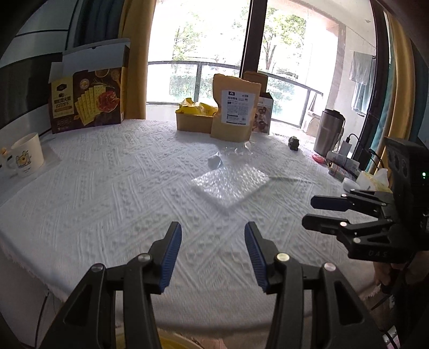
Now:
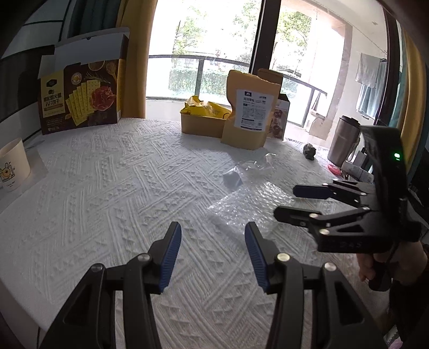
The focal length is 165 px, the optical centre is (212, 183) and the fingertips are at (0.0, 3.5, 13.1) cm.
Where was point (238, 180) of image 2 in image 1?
[219, 162]
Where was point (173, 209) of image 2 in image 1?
[164, 181]
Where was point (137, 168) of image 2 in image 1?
[138, 155]
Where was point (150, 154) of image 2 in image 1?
[149, 146]
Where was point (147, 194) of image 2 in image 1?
[144, 172]
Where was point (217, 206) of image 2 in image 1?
[198, 179]
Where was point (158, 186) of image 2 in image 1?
[154, 167]
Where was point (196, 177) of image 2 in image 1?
[185, 161]
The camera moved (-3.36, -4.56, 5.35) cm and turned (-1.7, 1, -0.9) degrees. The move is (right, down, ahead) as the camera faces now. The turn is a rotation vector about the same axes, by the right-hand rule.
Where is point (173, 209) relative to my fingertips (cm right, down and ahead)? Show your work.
Same point in image 1: (164, 181)
Lens distortion: small
Without the rotation = (164, 181) rotated by (1.7, -1, 0.9) degrees = (161, 175)
Disparity in y = 175 − 209 = -34 px
Pixels from centre = 175 − 183 = -8 px
Depth = (focal length × move down − pixels from centre × move ahead) / disparity = (165 × (-4.56) − (-8) × 5.35) / (-34) = (-752.4 − (-42.8)) / (-34) = -709.6 / (-34) = 20.9 cm
Right of the camera = (x − centre x) × depth / focal length = (173 − 212) × 20.9 / 165 = -4.9 cm
Down from the camera = (y − centre y) × depth / focal length = (209 − 183) × 20.9 / 165 = 3.3 cm
Offset = (right, down, depth) − fingertips = (-4.9, 3.3, 20.9) − (0.0, 3.5, 13.1) = (-4.9, -0.2, 7.8) cm
Between the fingers? no
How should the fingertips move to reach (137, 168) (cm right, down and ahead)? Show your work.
Same point in image 1: (138, 155)
Lens distortion: small
Without the rotation = (138, 155) rotated by (1.7, -1, 0.9) degrees = (135, 148)
Disparity in y = 148 − 168 = -20 px
Pixels from centre = 148 − 183 = -35 px
Depth = (focal length × move down − pixels from centre × move ahead) / disparity = (165 × (-4.56) − (-35) × 5.35) / (-20) = (-752.4 − (-187.25)) / (-20) = -565.15 / (-20) = 28.3 cm
Right of the camera ≈ -13.7 cm
Down from the camera ≈ -2.7 cm
Offset = (right, down, depth) − fingertips = (-13.7, -2.7, 28.3) − (0.0, 3.5, 13.1) = (-13.7, -6.2, 15.2) cm
Between the fingers? no
